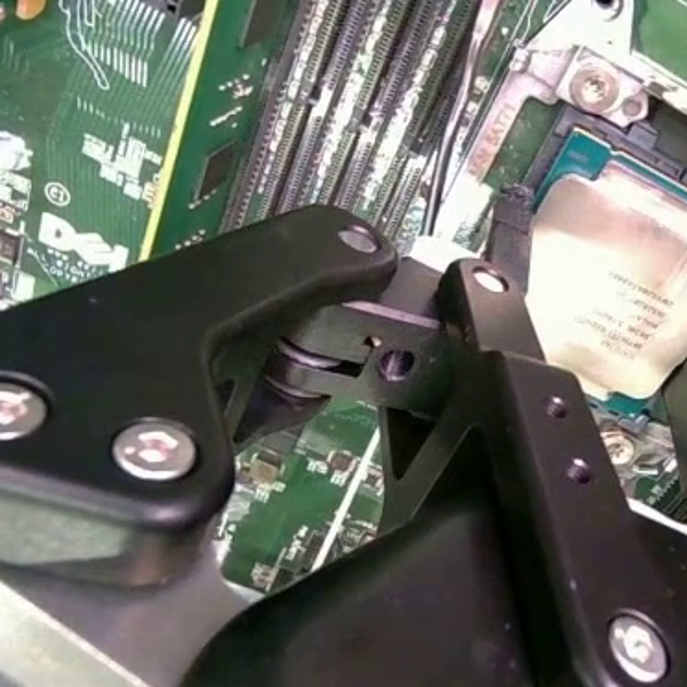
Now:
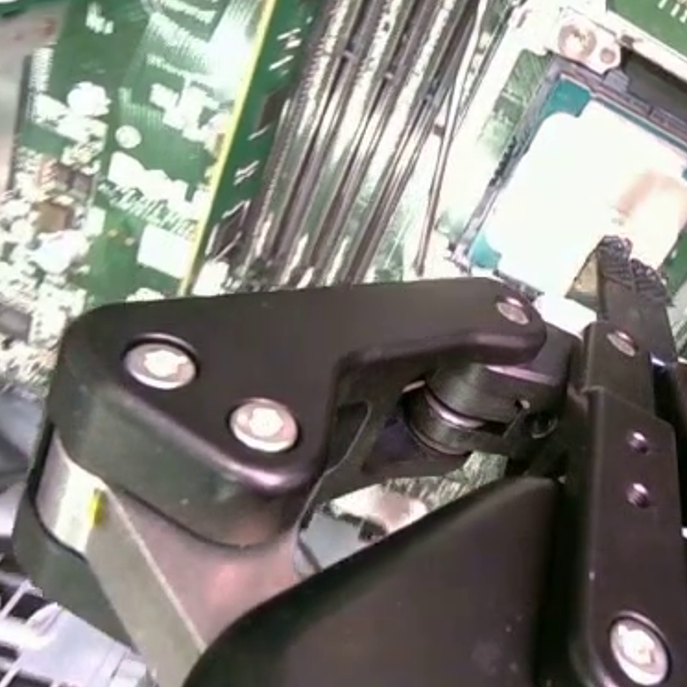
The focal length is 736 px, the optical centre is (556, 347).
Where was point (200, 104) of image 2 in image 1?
[141, 157]
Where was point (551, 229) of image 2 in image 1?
[560, 310]
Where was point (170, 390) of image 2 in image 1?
on the gripper
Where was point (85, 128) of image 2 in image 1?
[7, 184]
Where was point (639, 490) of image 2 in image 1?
on the gripper
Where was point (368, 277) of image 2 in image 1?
hidden
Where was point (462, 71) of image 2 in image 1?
[453, 121]
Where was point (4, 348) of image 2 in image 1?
out of view
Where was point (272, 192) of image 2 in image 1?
hidden
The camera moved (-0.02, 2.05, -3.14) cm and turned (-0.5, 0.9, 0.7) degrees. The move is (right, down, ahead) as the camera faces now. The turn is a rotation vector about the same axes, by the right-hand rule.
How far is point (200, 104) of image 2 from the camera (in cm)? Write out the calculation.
Same point in image 1: (141, 157)
Lens distortion: small
With the camera's turn undone = (141, 157) rotated by (0.5, -0.9, -0.7) degrees = (122, 154)
Parallax in x = 122 - 200 = -78 px
Pixels from centre = 122 - 556 = -434 px
Depth = (focal length × move right - pixels from centre × move ahead) / parallax = (736 × (-0.02) - (-434) × (-3.14)) / (-78) = (-14.72 - 1362.76) / (-78) = -1377.48 / (-78) = 17.7 cm
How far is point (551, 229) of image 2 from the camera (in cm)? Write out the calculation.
Same point in image 1: (560, 310)
Lens distortion: small
With the camera's turn undone = (560, 310) rotated by (0.5, -0.9, -0.7) degrees = (548, 304)
Parallax in y = 304 - 229 = 75 px
Pixels from centre = 304 - 347 = -43 px
Depth = (focal length × move down - pixels from centre × move ahead) / parallax = (736 × 2.05 - (-43) × (-3.14)) / 75 = (1508.8 - 135.02) / 75 = 1373.78 / 75 = 18.3 cm
